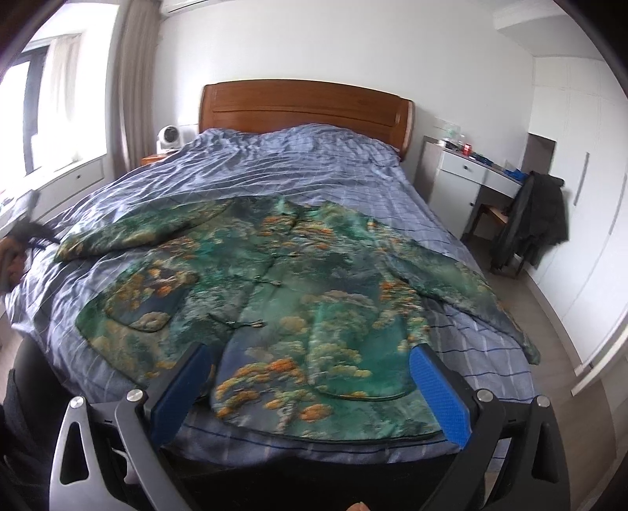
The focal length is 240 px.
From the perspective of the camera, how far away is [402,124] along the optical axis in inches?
63.33

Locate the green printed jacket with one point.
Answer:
(275, 283)

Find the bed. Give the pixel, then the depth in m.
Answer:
(314, 173), 1.093 m

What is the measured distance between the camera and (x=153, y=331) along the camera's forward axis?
28.0cm

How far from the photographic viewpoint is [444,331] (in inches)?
14.16

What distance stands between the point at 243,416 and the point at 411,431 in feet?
0.599

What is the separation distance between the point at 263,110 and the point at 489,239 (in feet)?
8.292

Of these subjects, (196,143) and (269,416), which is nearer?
(269,416)

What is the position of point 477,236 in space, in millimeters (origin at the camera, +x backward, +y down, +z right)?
(-2035, -365, 1743)

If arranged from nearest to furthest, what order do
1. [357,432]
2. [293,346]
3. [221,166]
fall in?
[357,432] → [293,346] → [221,166]

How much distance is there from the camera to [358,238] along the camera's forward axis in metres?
0.549

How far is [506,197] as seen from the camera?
63.45 inches

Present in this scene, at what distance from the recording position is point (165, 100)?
169.7 centimetres

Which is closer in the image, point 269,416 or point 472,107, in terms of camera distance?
point 269,416

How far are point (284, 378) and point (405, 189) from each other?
1128 mm

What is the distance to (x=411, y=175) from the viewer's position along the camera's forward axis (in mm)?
1957

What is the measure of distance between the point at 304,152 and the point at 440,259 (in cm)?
122.3

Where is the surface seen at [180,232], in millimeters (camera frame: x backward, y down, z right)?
(-489, -88, -288)

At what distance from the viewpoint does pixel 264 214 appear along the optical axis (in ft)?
2.018
